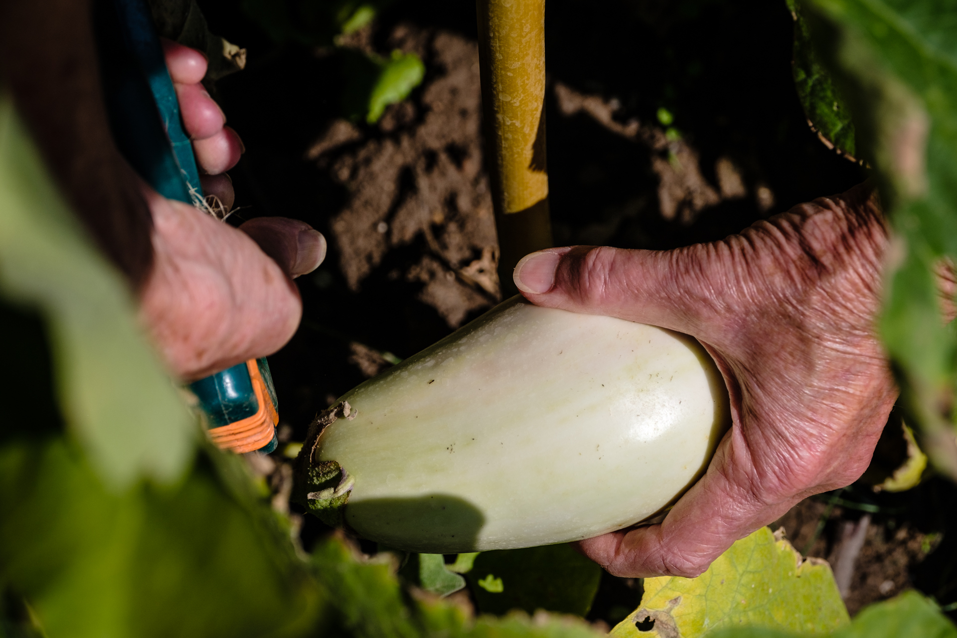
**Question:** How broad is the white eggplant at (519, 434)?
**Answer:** 8.2 cm.

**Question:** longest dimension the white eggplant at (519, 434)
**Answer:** 15.0 cm.

